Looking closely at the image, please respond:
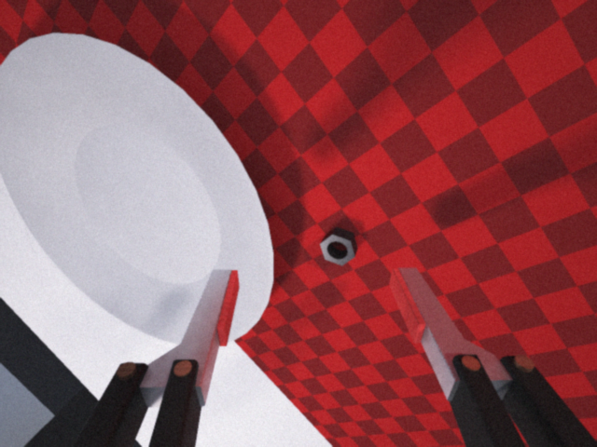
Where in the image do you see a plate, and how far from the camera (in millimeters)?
(129, 184), 189 millimeters

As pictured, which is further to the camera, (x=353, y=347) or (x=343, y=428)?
(x=343, y=428)

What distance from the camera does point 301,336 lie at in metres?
0.206

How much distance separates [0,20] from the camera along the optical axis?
0.556 feet

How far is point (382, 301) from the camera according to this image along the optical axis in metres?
0.169

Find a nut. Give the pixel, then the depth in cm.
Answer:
[336, 252], 16.0 cm

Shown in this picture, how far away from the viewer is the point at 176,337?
0.732ft

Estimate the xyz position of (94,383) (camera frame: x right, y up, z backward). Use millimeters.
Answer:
(-256, -201, -385)

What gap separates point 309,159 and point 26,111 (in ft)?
0.541

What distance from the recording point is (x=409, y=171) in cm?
13.2

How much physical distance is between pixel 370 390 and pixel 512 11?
213 mm

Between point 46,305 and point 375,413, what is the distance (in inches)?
13.57

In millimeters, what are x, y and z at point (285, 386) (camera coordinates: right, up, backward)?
(-10, -129, -241)

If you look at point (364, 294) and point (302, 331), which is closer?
point (364, 294)

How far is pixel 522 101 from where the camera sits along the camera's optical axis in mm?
107

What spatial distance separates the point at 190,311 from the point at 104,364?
0.708ft

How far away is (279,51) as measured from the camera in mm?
127

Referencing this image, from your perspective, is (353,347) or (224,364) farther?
(224,364)

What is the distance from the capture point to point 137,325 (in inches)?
9.20
